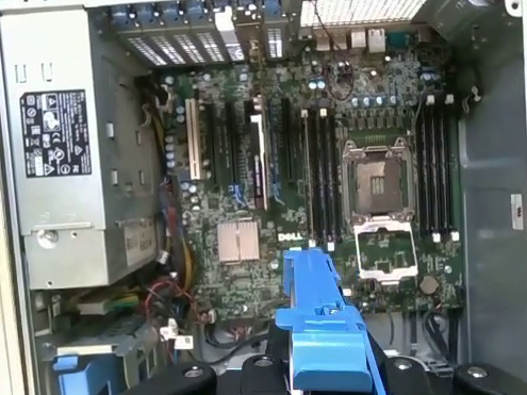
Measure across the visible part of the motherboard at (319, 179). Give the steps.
Actual size ≈ 31.0 cm
Endpoints: (178, 189), (457, 170)
Apparent size = √((457 - 178)² + (189 - 170)²) = 280 px
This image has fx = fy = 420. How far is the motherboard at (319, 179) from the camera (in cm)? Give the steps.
Depth = focal length · actual size / apparent size = 420 · 31.0 / 280 = 46.5 cm
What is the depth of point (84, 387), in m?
0.344
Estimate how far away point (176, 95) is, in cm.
46.3
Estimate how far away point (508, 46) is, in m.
0.345
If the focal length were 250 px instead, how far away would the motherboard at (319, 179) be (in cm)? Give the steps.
Depth = focal length · actual size / apparent size = 250 · 31.0 / 280 = 27.7 cm
